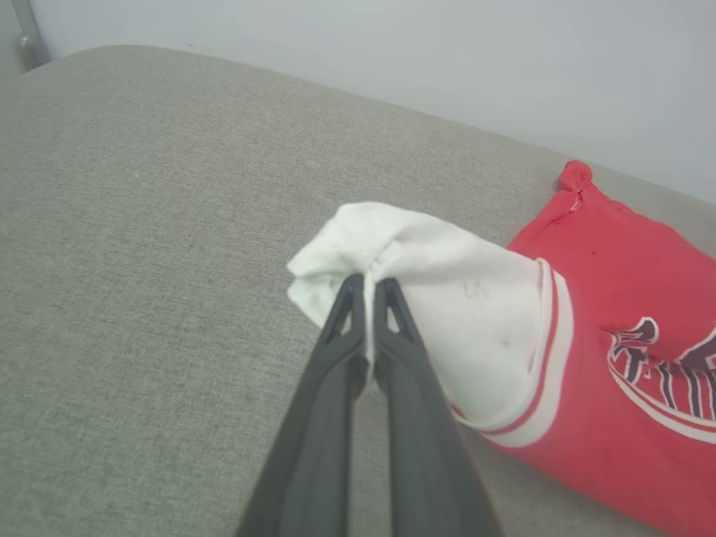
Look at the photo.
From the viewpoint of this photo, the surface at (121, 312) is 20.2 centimeters away.
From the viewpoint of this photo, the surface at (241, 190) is 27.3 centimeters away.
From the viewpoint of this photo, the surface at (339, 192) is 28.9 centimeters away.
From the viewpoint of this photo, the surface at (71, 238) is 22.7 centimeters away.
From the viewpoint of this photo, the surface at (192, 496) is 16.0 centimeters away.
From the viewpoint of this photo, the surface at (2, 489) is 15.1 centimeters away.
